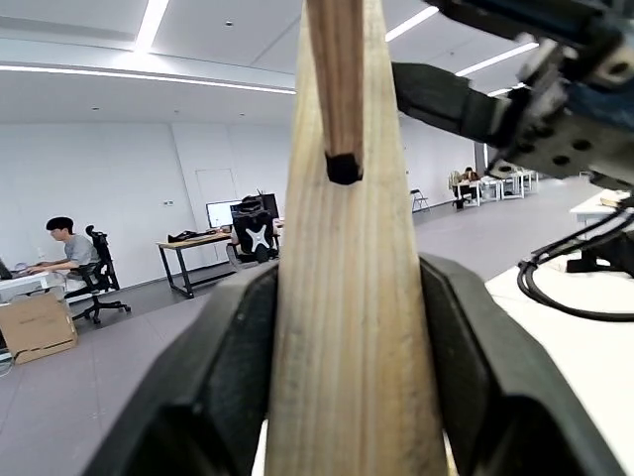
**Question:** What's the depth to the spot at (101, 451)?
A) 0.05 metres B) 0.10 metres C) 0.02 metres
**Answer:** A) 0.05 metres

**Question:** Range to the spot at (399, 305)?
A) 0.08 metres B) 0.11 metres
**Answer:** A) 0.08 metres

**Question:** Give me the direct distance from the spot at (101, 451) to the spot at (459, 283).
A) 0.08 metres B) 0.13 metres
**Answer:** A) 0.08 metres

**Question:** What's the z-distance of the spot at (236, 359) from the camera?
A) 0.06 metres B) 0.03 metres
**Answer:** A) 0.06 metres

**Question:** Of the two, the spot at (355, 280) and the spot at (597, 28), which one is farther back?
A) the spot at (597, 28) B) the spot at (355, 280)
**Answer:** A) the spot at (597, 28)

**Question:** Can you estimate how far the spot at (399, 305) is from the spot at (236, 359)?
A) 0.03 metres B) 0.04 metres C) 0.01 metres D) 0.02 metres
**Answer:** B) 0.04 metres

